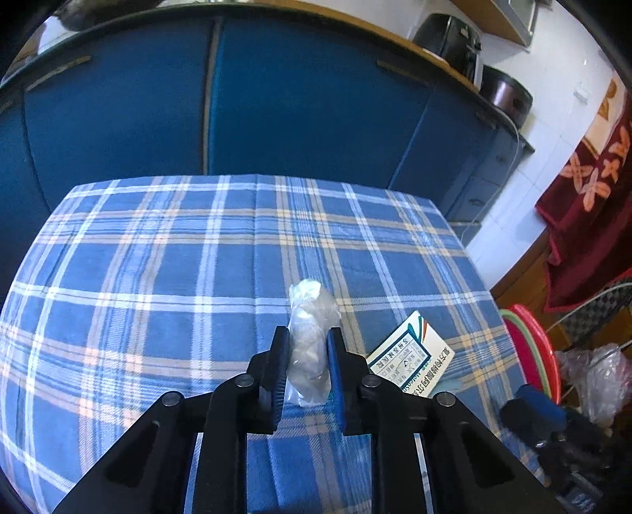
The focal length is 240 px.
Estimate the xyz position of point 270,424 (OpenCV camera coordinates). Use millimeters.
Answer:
(-13, 48, 65)

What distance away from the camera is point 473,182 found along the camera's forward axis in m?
0.735

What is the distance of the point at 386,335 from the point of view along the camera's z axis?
17.8 cm

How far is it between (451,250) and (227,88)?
1.358ft

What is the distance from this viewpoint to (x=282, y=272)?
194mm

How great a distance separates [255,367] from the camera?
0.088 metres

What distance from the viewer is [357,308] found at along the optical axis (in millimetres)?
188

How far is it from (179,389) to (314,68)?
470 millimetres

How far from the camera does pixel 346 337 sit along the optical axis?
17.0cm

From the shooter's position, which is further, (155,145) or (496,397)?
(155,145)

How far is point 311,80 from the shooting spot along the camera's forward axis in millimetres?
332

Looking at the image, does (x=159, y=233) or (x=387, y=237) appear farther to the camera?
(x=387, y=237)

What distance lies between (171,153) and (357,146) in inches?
15.08

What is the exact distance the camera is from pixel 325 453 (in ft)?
0.377

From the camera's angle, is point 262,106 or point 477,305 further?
point 262,106

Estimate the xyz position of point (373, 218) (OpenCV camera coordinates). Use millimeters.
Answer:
(72, -59, 271)

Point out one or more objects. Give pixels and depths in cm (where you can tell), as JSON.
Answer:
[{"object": "crumpled clear plastic wrapper", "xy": [312, 336]}, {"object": "blue plaid tablecloth", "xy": [158, 277], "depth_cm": 16.3}]

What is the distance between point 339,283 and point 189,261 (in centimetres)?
12.5
